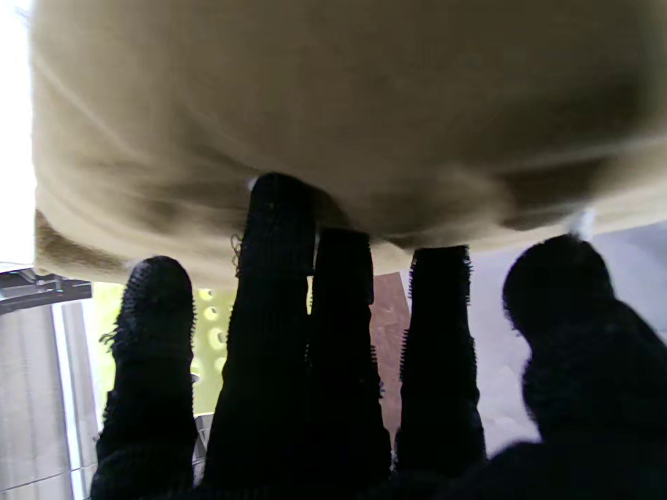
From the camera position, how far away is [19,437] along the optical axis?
42.3 centimetres

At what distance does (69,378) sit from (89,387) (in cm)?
2.5

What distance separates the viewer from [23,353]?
0.445 metres

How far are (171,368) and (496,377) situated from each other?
693 mm

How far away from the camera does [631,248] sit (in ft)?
2.894

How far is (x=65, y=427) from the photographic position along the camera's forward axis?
442mm

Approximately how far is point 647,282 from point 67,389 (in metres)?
1.146

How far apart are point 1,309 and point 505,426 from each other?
29.74 inches

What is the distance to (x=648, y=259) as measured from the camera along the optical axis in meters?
0.891

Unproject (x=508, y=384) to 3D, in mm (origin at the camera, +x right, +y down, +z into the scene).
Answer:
(316, 243, 677)

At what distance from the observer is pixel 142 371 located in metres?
0.093

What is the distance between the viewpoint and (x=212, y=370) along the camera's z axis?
0.829 ft

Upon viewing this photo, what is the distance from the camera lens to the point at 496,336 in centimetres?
69.5

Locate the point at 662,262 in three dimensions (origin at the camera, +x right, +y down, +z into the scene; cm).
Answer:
(79.9, 3.0, 90.3)
